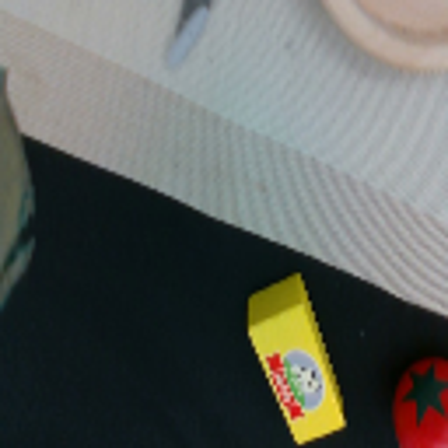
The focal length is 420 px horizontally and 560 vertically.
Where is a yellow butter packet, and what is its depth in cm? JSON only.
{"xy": [285, 330], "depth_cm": 25.5}
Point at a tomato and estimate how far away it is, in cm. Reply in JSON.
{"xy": [421, 404], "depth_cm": 26.2}
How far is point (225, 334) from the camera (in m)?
0.287
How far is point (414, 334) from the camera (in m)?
0.281
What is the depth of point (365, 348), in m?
0.288
